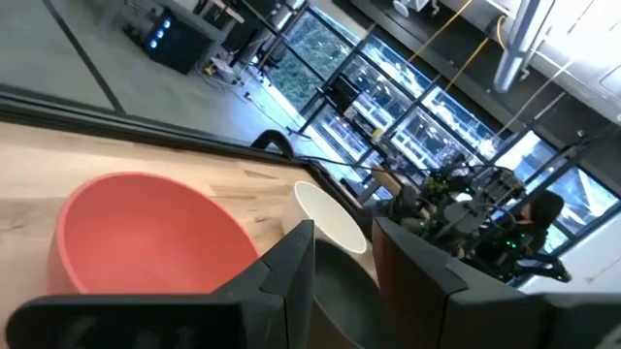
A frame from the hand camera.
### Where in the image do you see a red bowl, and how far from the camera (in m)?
146,233, 0.27 m

